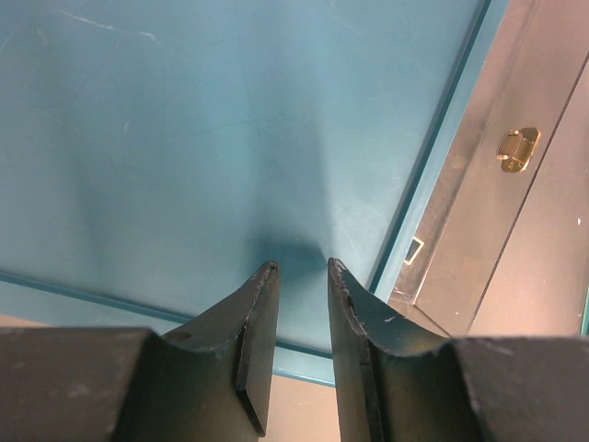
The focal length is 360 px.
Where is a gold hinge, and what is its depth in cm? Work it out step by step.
Pixel: (517, 149)
Opposite edges: (505, 171), (526, 128)
Apparent size = sqrt((526 - 505)^2 + (171 - 128)^2) = 48 px
Real size: about 3.7 cm
Depth = focal length * real size / apparent size = 360 * 3.7 / 48 = 27.8 cm
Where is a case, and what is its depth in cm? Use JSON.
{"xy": [202, 139], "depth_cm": 13.5}
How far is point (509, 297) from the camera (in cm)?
36.5
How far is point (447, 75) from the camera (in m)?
0.146
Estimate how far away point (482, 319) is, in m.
0.366
